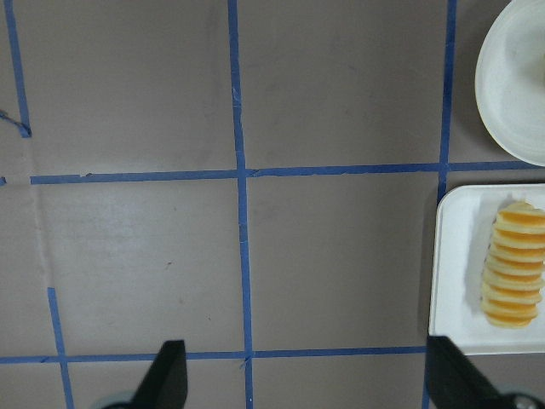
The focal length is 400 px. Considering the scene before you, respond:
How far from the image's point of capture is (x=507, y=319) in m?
0.467

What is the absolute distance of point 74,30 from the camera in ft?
1.412

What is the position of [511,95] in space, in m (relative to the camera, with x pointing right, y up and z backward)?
(0.265, 0.123, -0.442)

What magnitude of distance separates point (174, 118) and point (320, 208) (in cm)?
20.0

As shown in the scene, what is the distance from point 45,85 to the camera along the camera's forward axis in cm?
44.3

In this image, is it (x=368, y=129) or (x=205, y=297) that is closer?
(x=368, y=129)

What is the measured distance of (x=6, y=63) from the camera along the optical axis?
1.437ft

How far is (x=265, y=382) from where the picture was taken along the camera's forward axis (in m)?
0.529

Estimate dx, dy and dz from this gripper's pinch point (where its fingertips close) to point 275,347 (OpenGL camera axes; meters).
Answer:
(-0.010, -0.129, -0.357)

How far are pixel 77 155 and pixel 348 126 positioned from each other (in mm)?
317

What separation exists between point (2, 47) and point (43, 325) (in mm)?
340

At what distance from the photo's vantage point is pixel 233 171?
466 mm

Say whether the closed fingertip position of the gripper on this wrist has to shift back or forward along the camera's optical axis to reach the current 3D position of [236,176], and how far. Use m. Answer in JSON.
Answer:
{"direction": "forward", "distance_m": 0.307}

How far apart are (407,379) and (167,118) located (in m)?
0.454

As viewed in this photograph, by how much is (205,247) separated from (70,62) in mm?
258

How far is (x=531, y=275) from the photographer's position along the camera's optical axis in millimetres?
452

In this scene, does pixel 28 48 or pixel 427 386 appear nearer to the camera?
pixel 427 386

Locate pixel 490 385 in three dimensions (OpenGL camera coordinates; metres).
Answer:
(0.062, -0.052, -0.112)

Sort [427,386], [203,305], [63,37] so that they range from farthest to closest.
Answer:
[203,305], [63,37], [427,386]

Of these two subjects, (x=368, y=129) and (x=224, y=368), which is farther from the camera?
(x=224, y=368)

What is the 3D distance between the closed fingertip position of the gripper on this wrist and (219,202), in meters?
0.329

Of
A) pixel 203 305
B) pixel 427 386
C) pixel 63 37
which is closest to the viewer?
pixel 427 386

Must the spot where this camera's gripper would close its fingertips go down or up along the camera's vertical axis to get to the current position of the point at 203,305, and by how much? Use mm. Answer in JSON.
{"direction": "down", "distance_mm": 71}

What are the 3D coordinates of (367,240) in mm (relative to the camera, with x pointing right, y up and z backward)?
(114, -44, -485)

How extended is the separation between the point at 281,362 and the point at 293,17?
16.59 inches

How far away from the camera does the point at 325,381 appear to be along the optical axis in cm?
52.9

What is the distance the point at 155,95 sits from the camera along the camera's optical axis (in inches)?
17.57
